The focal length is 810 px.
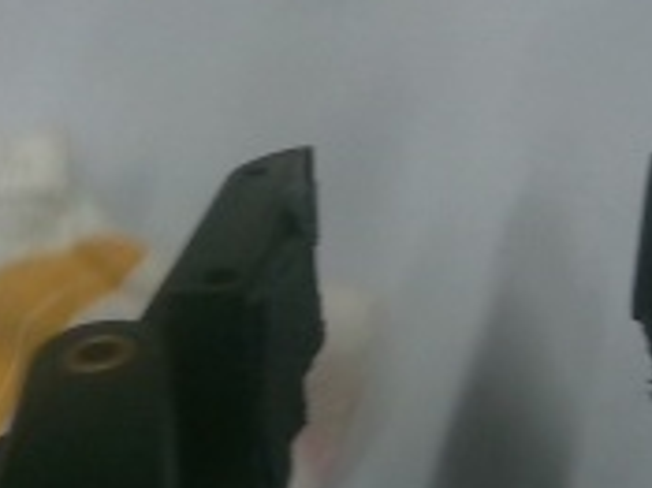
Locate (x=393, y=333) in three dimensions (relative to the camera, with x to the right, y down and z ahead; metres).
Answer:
(0.011, 0.014, 0.127)

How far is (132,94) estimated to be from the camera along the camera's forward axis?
0.478ft

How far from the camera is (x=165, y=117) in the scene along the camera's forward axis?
0.144 m

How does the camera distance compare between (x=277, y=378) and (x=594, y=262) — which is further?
(x=594, y=262)

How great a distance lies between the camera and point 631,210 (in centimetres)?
13.3

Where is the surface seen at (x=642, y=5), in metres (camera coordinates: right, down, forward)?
(0.061, -0.046, 0.148)

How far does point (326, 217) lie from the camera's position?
13.5 centimetres

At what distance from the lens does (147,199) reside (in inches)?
5.41

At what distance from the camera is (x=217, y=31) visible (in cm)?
15.0

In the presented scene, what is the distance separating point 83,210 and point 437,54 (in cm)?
6.7

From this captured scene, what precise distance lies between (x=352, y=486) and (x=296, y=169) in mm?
48

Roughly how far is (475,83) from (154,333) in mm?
88

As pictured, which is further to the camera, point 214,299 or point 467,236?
point 467,236

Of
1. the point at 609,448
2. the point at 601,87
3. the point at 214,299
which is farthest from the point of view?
the point at 601,87

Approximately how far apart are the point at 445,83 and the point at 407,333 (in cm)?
4.7

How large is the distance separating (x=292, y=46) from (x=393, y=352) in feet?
0.196

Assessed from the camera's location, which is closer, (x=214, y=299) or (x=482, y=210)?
(x=214, y=299)

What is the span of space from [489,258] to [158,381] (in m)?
0.074

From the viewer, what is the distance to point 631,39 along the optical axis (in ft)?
0.477

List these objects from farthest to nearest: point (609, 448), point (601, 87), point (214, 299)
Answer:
point (601, 87), point (609, 448), point (214, 299)

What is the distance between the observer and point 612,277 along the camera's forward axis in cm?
12.9

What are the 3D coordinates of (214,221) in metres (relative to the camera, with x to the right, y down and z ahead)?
(-0.012, -0.003, 0.091)

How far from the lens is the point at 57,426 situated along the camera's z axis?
0.212ft
